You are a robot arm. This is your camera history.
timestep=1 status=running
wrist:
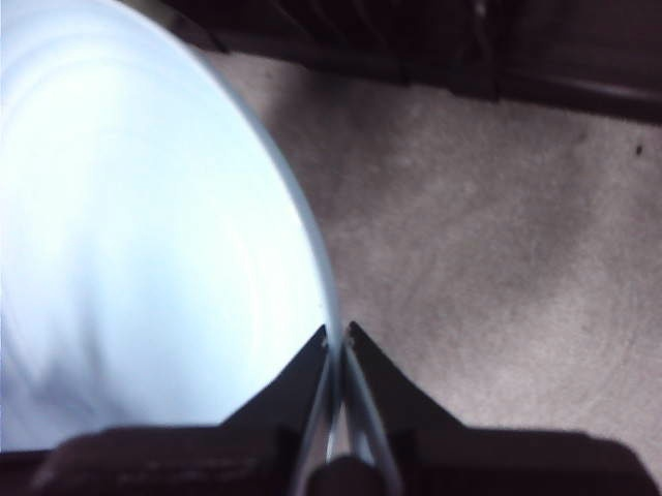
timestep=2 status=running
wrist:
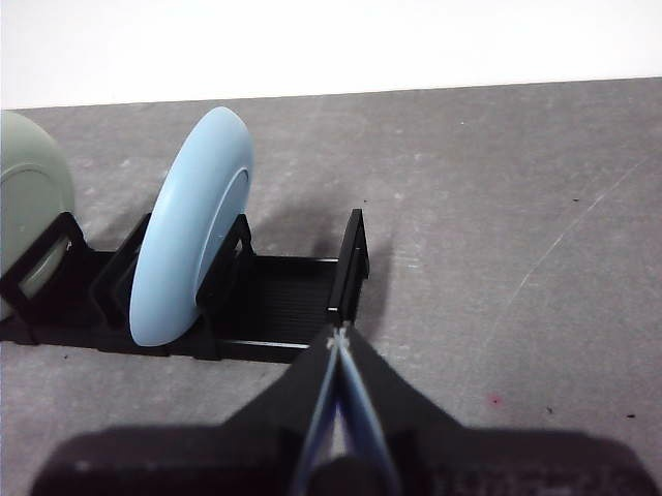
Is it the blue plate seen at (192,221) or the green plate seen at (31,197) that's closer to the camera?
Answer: the blue plate
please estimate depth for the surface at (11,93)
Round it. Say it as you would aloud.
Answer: eighty-eight centimetres
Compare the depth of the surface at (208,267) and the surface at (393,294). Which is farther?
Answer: the surface at (393,294)
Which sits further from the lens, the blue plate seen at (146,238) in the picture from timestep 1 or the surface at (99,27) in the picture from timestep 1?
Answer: the blue plate seen at (146,238) in the picture from timestep 1
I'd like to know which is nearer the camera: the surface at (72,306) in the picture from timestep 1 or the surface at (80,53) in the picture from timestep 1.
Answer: the surface at (80,53) in the picture from timestep 1
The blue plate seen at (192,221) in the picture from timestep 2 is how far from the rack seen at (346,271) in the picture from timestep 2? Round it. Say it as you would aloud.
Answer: twelve centimetres
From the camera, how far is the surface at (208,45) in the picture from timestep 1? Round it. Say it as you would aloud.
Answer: thirty-three centimetres
